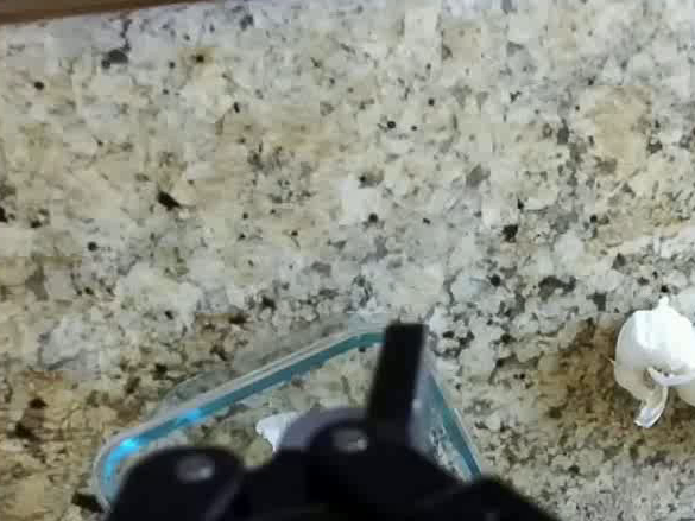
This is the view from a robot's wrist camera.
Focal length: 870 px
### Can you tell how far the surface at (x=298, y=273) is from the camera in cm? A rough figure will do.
Around 45 cm

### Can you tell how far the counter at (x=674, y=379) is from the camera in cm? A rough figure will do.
Around 45 cm

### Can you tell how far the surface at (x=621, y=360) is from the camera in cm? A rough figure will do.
Around 47 cm

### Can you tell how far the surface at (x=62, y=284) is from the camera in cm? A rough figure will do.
Around 44 cm

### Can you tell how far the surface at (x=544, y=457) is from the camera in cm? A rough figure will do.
Around 52 cm

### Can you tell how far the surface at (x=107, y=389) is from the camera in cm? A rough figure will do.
Around 47 cm

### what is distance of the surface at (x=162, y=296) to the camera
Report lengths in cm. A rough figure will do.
Around 45 cm

